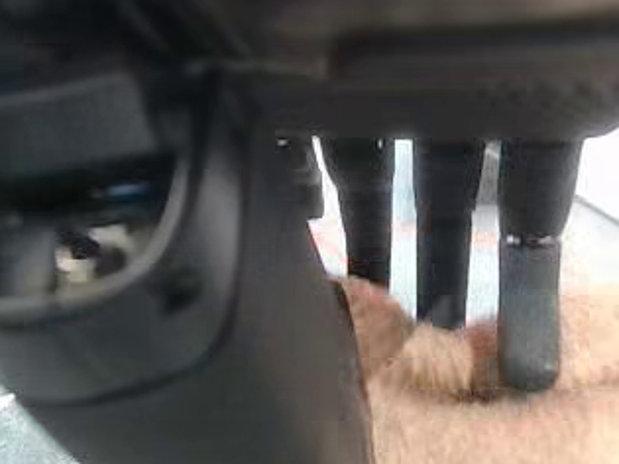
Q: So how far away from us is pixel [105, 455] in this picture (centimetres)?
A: 6.5
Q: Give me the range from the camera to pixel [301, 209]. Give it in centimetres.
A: 7.4
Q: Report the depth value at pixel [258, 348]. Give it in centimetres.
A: 6.1
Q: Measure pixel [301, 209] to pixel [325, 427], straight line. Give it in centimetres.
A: 2.8
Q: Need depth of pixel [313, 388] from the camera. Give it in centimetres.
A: 7.0
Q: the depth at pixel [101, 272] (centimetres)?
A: 5.8
